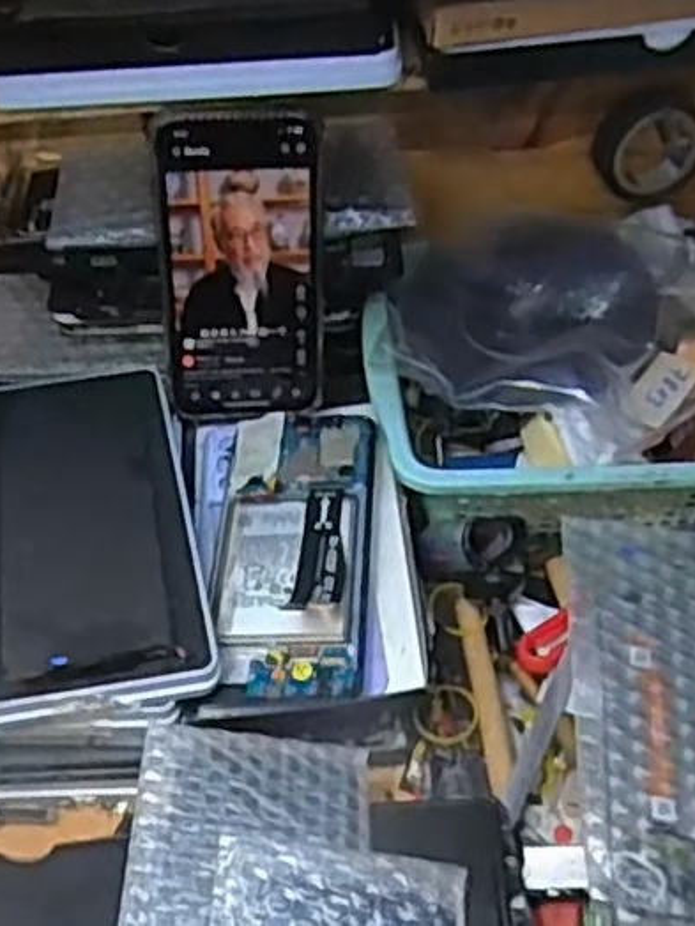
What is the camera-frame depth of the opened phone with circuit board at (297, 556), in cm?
49.1
